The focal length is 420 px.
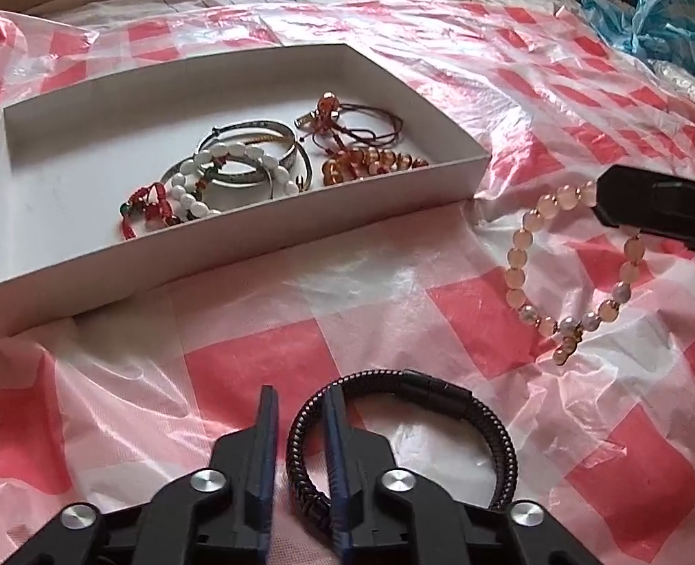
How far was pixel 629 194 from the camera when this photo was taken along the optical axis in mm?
109

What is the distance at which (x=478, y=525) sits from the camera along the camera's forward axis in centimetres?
7.3

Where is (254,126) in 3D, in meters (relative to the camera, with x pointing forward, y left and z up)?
(0.274, 0.062, 0.108)

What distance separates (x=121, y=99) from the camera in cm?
26.0

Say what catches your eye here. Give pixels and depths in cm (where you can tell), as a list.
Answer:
- blue plastic bag (655,17)
- black braided bracelet (435,395)
- white box (224,238): 18.0 cm

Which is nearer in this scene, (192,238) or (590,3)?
(192,238)

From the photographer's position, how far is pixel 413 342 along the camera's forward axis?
0.178 m

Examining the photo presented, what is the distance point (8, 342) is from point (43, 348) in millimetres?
28

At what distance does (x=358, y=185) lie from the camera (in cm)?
20.3

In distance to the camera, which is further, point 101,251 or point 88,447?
point 101,251

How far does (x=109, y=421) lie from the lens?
121 millimetres

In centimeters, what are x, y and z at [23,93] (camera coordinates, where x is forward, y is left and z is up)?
(33.5, 35.2, 21.9)

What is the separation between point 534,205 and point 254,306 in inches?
7.86

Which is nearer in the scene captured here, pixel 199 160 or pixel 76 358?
pixel 76 358

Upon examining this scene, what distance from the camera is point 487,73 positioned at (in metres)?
0.373

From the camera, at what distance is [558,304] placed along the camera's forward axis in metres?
0.209

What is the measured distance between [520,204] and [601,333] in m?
0.109

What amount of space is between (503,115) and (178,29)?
0.429 meters
